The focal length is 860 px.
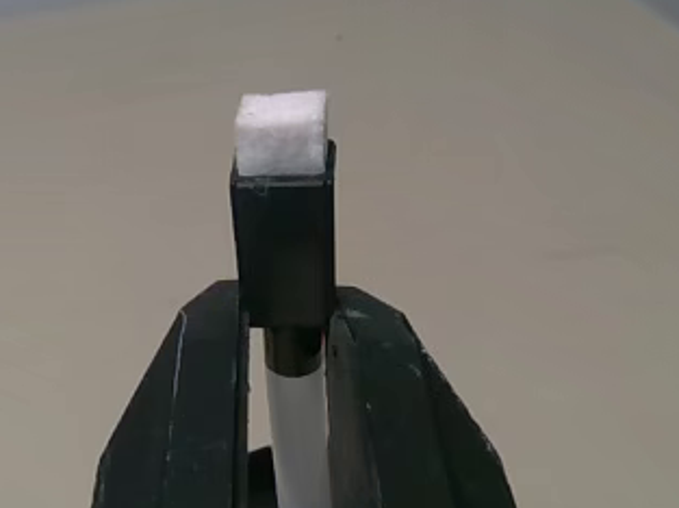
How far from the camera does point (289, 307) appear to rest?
11.7 cm

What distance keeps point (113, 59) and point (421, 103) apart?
323mm

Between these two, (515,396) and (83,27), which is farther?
(83,27)

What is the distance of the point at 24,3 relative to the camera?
1.304 metres

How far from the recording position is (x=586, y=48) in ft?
2.369

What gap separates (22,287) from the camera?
0.480m

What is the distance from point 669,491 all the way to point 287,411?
25.7cm

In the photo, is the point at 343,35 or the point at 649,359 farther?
the point at 343,35

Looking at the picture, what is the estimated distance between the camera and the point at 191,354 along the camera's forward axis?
10.4 cm

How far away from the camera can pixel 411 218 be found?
51.8cm

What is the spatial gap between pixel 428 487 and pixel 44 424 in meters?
0.335

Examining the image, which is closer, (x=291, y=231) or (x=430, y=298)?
(x=291, y=231)

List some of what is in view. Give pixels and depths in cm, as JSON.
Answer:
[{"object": "white-and-black pen", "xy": [289, 305], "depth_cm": 11.6}]

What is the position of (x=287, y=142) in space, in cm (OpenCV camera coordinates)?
(-0.6, -1.3, 10.2)

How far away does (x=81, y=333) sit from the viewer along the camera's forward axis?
440 mm

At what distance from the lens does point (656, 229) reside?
19.42 inches

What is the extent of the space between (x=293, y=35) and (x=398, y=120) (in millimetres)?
228

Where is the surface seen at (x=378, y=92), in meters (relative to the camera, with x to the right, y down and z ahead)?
(0.029, -0.128, 0.684)
